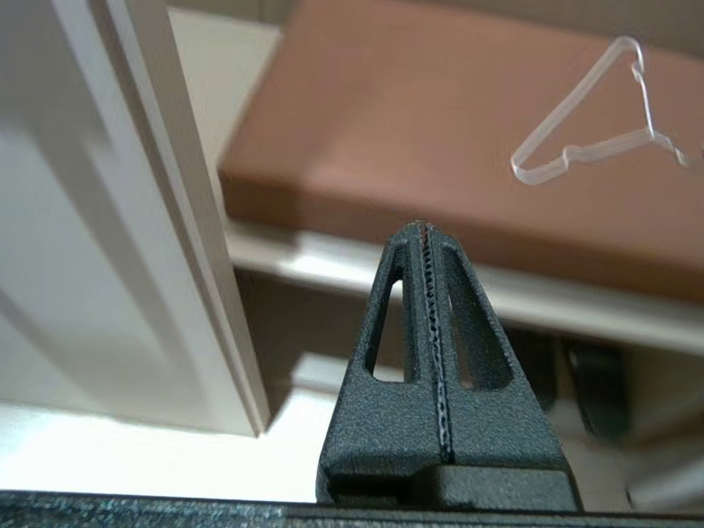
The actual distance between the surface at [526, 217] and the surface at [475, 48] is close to 318 millimeters.
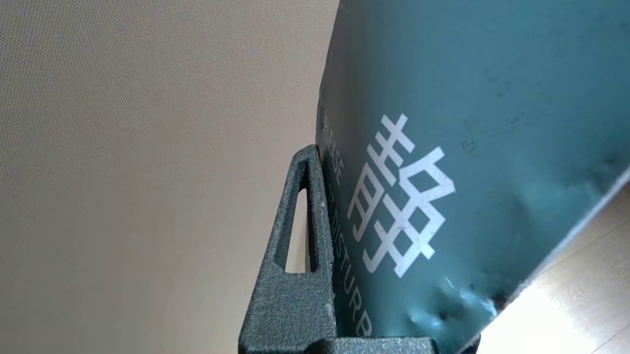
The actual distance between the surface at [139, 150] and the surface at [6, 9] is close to 124 millimeters.
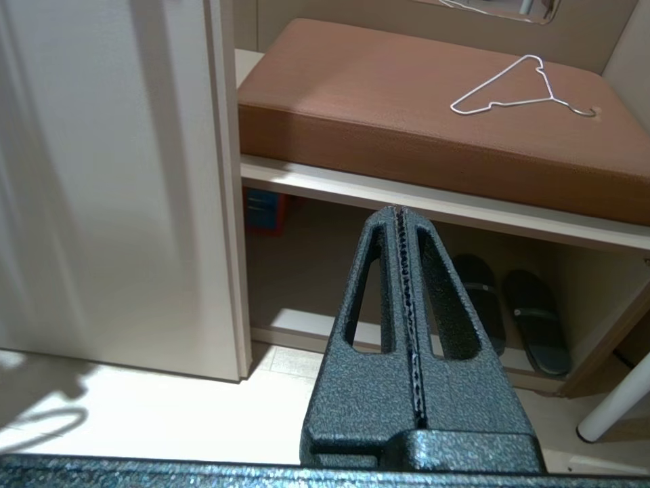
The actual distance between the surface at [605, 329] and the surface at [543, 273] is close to 296 millimeters.
